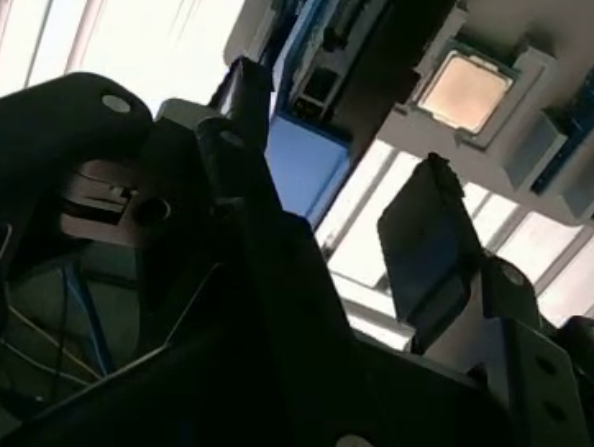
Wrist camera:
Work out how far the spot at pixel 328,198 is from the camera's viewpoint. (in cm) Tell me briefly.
I'd say 15.9 cm.

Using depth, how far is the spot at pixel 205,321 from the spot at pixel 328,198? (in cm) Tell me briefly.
They're about 7.6 cm apart.

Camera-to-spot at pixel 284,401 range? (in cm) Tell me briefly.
It's about 7.0 cm away.

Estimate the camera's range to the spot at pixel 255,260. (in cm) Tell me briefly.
Close to 8.7 cm.

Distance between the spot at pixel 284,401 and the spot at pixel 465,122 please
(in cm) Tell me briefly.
25.0 cm

